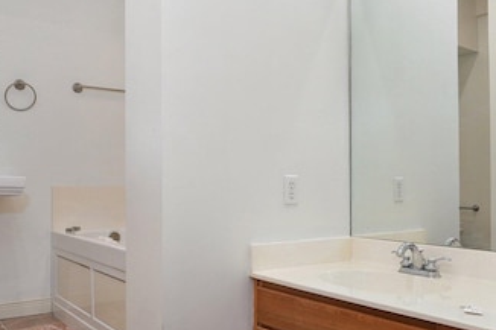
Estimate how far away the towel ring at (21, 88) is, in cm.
314.7
